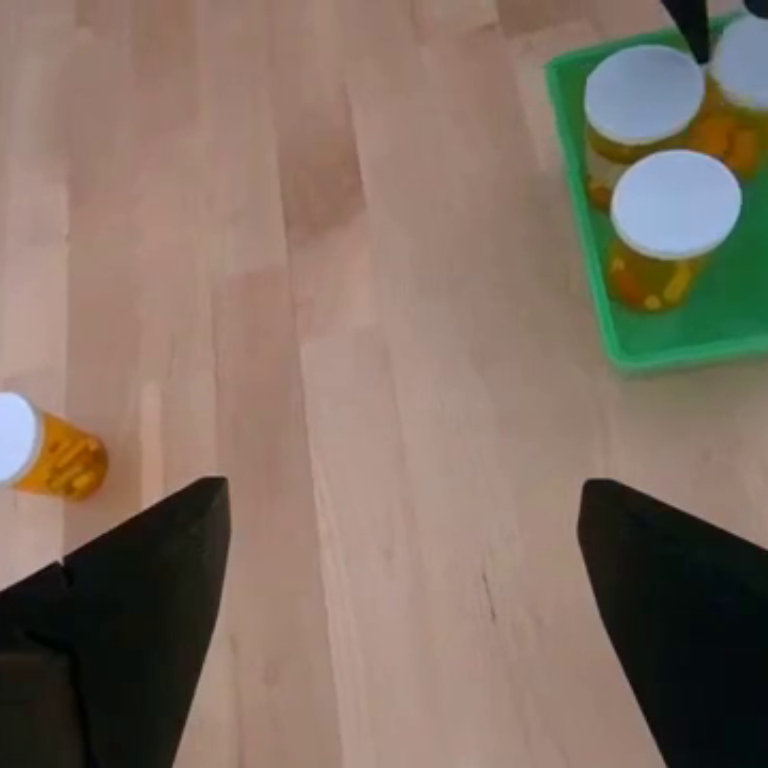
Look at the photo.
Input: How far away from the viewer does the white cap at column 647, row 86 sit? Roughly is fine. Spell it out.
Output: two hundred eighty-four millimetres
Input: Quick check: width of the white cap at column 647, row 86? Roughly is fine. Spell it out.
Output: forty-five millimetres
